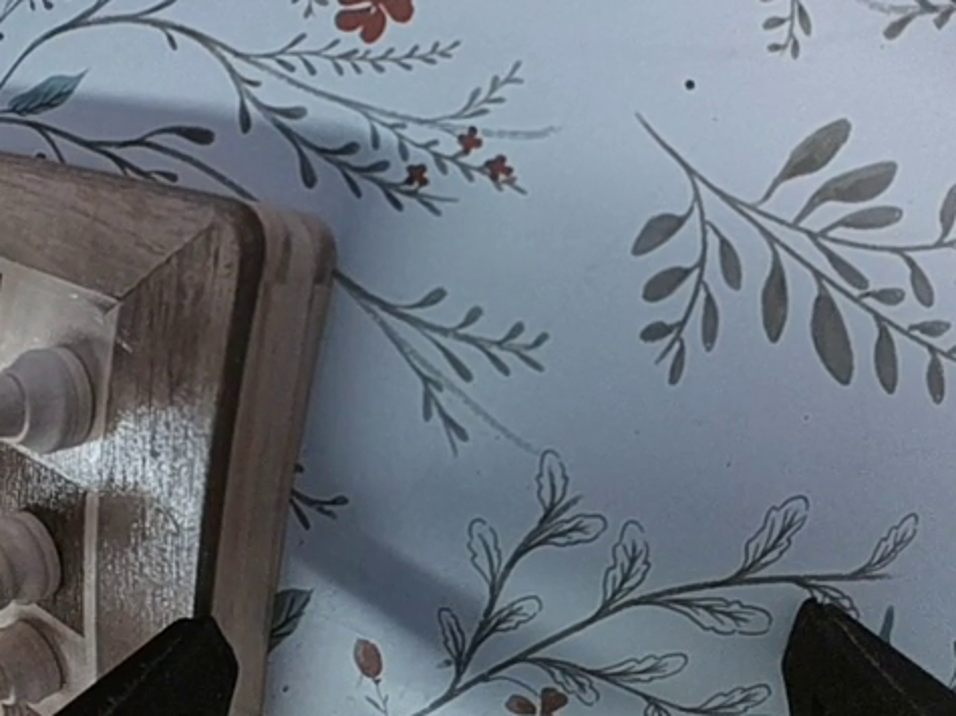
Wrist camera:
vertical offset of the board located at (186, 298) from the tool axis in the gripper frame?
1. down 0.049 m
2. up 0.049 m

2

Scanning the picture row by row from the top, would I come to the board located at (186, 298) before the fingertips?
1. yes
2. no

1

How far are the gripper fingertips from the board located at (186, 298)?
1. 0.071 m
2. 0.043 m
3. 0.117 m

1

